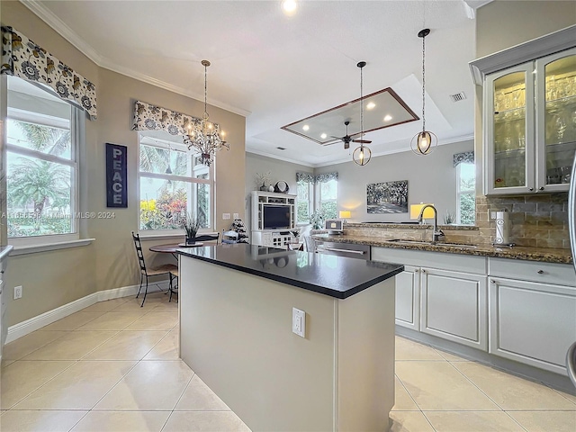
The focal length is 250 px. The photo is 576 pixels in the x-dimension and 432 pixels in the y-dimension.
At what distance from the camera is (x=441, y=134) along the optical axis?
5949 millimetres

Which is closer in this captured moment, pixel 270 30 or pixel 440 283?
pixel 440 283

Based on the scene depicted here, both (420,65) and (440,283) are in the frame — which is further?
(420,65)

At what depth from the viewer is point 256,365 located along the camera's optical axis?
1330mm

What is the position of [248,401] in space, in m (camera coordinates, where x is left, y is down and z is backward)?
(0.21, 1.02, -1.38)

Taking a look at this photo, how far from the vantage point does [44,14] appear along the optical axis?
97.8 inches

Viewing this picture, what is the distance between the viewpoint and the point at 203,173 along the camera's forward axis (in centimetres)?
447

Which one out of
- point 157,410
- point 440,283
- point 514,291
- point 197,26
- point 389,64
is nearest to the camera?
point 157,410

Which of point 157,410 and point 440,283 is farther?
point 440,283

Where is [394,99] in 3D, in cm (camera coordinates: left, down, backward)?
(-175, -191, -415)

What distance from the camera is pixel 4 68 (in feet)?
7.09

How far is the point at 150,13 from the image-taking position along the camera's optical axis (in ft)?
8.12

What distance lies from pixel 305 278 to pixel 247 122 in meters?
4.79

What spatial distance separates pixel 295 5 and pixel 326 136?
3830 mm

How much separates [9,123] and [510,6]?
4.75 meters

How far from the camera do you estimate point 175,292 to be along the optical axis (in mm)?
3793

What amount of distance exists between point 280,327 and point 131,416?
111cm

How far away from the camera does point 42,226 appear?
272cm

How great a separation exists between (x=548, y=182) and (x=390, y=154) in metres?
5.54

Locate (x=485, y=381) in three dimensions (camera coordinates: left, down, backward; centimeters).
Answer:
(-142, 118, -181)

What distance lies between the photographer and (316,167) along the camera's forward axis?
9.02 meters

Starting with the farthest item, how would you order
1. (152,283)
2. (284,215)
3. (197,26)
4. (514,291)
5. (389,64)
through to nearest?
(284,215) > (152,283) > (389,64) > (197,26) > (514,291)

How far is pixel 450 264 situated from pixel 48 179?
4.17 m
